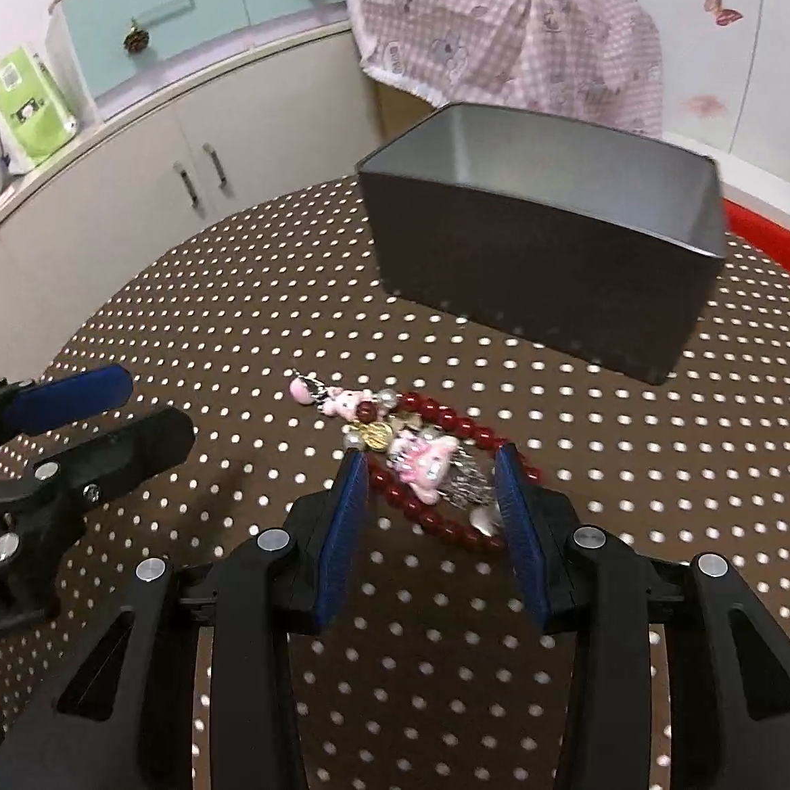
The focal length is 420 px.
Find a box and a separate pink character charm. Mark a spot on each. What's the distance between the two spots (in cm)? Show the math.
Box: at (582, 239), depth ≈ 12.7 cm
Separate pink character charm: at (421, 461), depth ≈ 13.5 cm
Difference in the image plane ≈ 9.0 cm
Depth difference = 13.5 − 12.7 = 0.8 cm
Distance = √(difference in the image plane² + depth difference²) = √(9.0² + 0.8²) = 9.0 cm
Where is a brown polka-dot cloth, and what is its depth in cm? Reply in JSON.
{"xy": [774, 455], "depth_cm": 12.9}
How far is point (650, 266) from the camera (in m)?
0.120
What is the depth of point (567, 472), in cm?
14.1
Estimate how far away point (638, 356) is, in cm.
15.2
